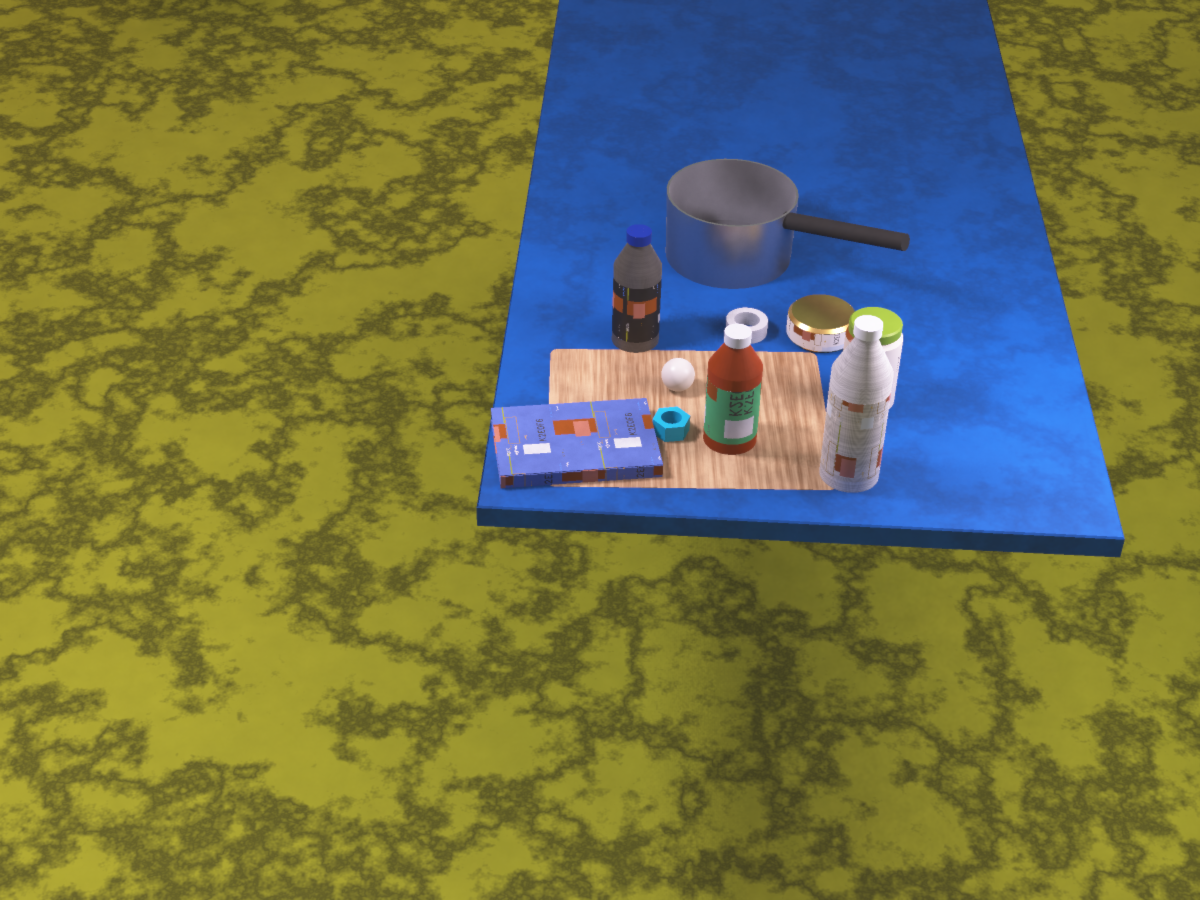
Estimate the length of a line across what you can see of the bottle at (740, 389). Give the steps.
Real size ≈ 6.0 cm
Edge pixels: (706, 387), (760, 391)
Size in pixels = √((760 − 706)² + (391 − 387)²) = 54 px
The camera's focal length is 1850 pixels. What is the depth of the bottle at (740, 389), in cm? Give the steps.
Distance = focal length × real size / size in pixels = 1850 × 6.0 / 54 = 205.6 cm
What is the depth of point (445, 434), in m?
3.312
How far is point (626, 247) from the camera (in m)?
2.202
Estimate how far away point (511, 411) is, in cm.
214.1
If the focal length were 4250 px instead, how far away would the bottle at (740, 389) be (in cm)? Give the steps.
Distance = focal length × real size / size in pixels = 4250 × 6.0 / 54 = 472.2 cm
